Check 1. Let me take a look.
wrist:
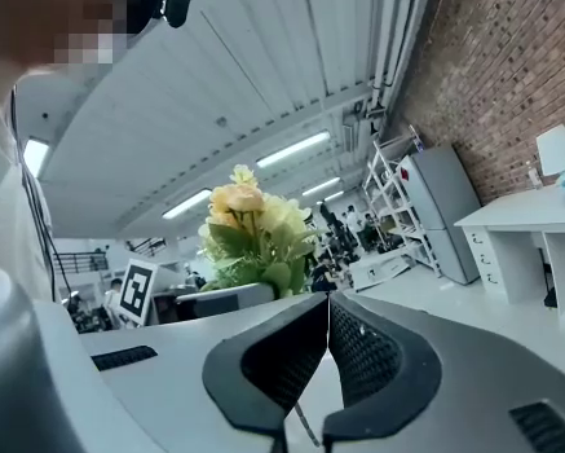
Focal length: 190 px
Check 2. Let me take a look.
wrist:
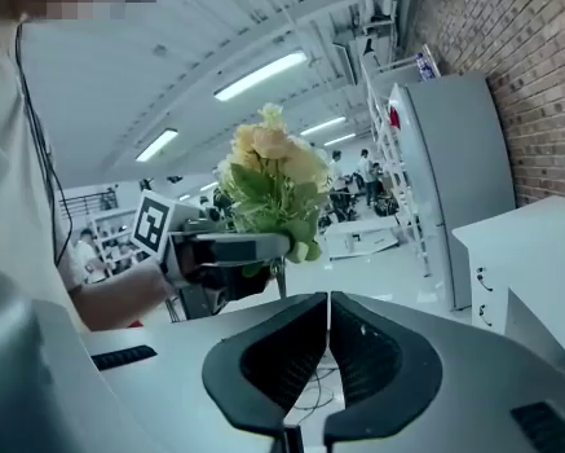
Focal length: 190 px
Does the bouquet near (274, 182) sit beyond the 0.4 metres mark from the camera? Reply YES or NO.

NO

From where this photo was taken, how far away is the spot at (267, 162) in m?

0.18 metres

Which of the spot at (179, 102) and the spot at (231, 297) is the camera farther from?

the spot at (179, 102)

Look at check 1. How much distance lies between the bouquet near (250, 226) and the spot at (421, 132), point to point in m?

2.82 metres

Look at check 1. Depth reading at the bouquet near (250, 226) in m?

0.21 metres

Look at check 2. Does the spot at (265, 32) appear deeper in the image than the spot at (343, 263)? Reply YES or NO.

NO

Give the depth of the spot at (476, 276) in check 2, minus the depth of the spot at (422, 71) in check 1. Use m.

-0.77 metres

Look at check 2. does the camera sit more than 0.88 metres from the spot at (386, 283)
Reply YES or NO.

YES

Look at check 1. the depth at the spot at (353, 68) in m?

1.88 metres

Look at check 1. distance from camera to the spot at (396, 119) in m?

2.47 metres

